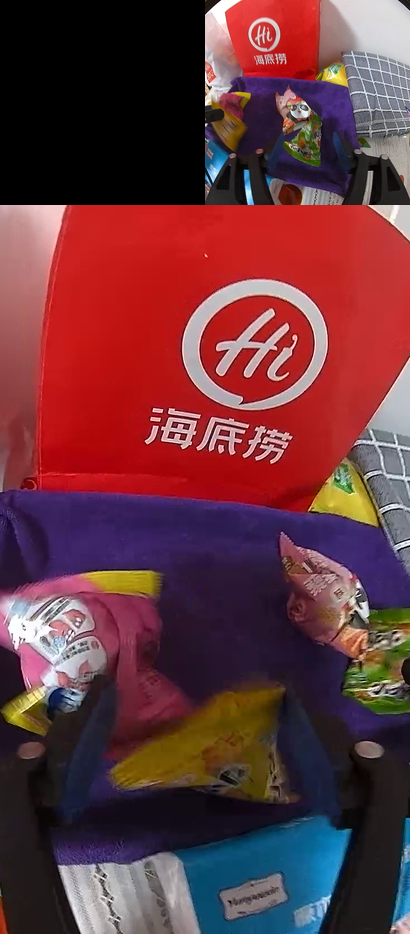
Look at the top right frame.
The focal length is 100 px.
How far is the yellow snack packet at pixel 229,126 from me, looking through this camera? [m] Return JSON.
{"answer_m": 0.13}

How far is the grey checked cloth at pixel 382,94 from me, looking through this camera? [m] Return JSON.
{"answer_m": 0.19}

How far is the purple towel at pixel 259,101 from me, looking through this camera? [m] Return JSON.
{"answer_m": 0.23}

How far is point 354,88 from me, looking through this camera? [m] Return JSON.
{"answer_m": 0.19}

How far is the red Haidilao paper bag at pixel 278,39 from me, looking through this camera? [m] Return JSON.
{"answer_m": 0.16}

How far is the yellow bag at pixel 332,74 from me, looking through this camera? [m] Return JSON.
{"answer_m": 0.23}

